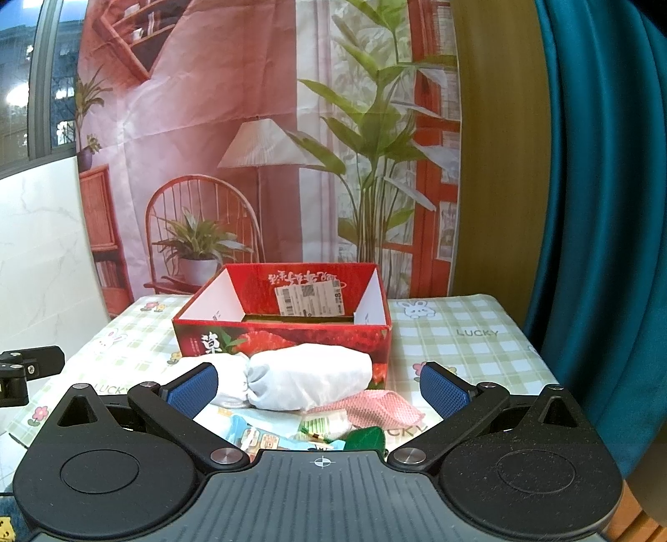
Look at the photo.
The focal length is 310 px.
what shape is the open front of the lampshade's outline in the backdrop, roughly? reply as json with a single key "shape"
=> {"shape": "trapezoid"}
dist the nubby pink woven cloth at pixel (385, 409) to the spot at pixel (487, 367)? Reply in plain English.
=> Estimated: 0.239 m.
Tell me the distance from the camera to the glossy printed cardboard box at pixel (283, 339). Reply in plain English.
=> It's about 0.412 m away.
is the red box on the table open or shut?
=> the red box is open at the top.
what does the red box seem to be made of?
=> it looks like it's made of printed cardboard.
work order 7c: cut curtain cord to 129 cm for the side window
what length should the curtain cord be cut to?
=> the curtain cord should be cut to 129 cm.
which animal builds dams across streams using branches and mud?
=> beavers build dams out of branches and mud.
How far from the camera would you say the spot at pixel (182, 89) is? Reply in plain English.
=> Roughly 0.692 m.
